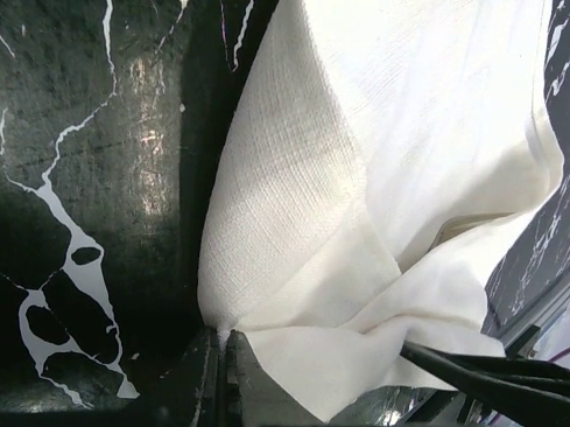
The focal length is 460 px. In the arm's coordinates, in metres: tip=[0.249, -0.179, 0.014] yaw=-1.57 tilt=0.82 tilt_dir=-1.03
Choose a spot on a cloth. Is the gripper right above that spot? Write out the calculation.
Cloth: pixel (391, 124)
Where the gripper would land: (215, 333)
Error right in the image ≈ 0.084 m
Error up in the image ≈ 0.061 m
Image right, in the arm's axes = (cos(yaw), sin(yaw)) = (cos(-1.57), sin(-1.57)) = (0.001, -1.000)
Image up, in the arm's axes = (-sin(yaw), cos(yaw)) = (1.000, 0.001)
Move = error right · image right + error up · image up = 0.084 · (0.001, -1.000) + 0.061 · (1.000, 0.001) = (0.061, -0.084) m
New position = tip + move = (0.249, -0.179) + (0.061, -0.084) = (0.310, -0.263) m
Length of the move = √(0.061² + (-0.084)²) = 0.104 m
Lined up (within 0.02 m)? 0.104 ≥ 0.02, so no
